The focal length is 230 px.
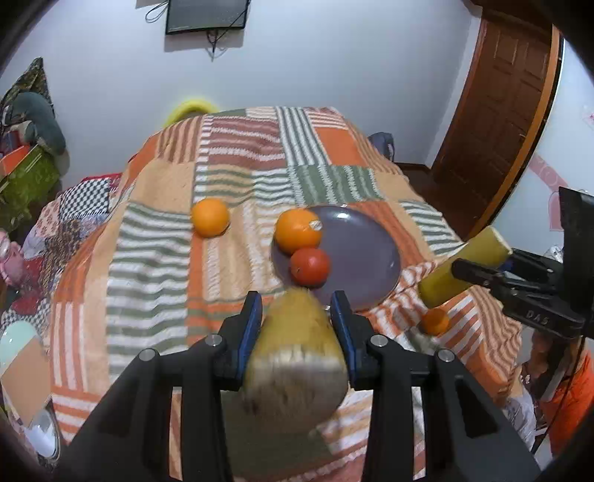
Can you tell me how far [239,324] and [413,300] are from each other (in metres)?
0.29

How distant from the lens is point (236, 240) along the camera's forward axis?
0.34m

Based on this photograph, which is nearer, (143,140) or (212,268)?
(212,268)

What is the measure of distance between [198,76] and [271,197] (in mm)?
1022

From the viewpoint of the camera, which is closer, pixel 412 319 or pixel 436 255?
pixel 412 319

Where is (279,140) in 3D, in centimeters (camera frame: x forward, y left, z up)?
(53.8, 4.5, 25.1)

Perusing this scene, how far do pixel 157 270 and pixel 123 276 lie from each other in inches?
2.12

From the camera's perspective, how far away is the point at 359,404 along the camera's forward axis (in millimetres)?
187

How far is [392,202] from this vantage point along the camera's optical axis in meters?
0.46

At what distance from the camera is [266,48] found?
893 mm

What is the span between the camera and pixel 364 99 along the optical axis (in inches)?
52.20

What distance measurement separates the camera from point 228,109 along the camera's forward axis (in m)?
1.10

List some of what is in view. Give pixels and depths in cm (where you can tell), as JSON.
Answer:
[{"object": "wooden door", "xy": [494, 111]}, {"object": "red tomato", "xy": [310, 267], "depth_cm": 27.5}, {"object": "striped blanket", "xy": [155, 241], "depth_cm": 29.2}, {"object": "purple plate", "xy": [363, 255], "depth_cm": 34.2}]

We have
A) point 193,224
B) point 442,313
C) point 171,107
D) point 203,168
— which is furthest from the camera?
point 171,107

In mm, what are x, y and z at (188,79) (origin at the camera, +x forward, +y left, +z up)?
(878, 574, 842)

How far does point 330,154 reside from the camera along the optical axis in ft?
1.76

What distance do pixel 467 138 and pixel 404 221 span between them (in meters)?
1.90

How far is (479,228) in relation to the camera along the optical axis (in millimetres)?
1054
